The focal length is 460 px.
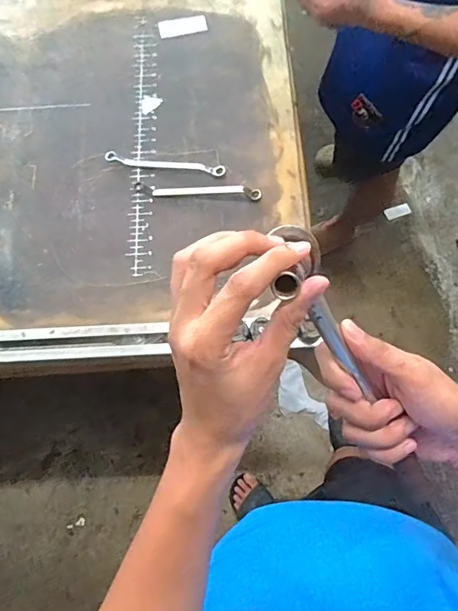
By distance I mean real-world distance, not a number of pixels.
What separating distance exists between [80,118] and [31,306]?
1.205 feet

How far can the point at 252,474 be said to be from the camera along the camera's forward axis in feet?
4.652

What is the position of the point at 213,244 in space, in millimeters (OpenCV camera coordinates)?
(-9, -35, 270)

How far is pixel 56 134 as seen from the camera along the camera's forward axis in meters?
0.838

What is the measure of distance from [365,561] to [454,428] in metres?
0.189

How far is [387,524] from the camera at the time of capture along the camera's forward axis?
53.6cm

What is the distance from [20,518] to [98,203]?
1137 mm

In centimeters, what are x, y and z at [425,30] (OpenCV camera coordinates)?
(27.1, -37.8, 63.5)

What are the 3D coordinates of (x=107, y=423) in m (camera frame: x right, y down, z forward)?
(-0.400, 0.386, 1.511)

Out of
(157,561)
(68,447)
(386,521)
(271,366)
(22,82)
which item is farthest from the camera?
(68,447)

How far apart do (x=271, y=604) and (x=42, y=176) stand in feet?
2.412

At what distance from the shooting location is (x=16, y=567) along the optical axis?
1419 millimetres

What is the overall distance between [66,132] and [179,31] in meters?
0.312

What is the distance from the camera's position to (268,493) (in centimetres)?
141.6

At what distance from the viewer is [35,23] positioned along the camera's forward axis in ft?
3.056

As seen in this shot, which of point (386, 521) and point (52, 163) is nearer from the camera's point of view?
point (386, 521)

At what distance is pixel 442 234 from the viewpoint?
66.60 inches

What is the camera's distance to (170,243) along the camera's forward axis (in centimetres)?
77.0

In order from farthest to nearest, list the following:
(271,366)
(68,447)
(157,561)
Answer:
(68,447) > (157,561) > (271,366)

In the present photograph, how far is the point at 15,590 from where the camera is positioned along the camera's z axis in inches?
55.60

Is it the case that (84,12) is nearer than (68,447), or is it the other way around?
(84,12)

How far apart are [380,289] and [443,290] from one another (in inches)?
9.89

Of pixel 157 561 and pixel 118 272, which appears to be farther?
pixel 118 272
